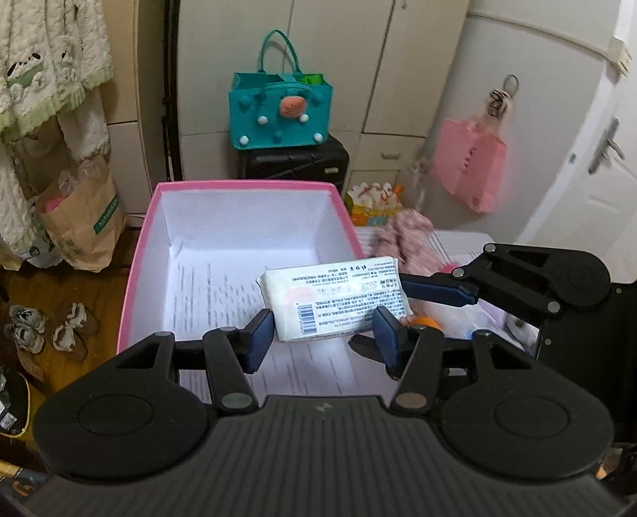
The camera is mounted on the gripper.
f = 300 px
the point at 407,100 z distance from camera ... 109.8 cm
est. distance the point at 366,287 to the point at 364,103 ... 107.0 cm
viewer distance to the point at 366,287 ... 17.3 cm
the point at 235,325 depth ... 31.3 cm
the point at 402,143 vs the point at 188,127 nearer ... The point at 188,127
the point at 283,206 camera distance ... 35.2 cm
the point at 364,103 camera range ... 106.0 cm
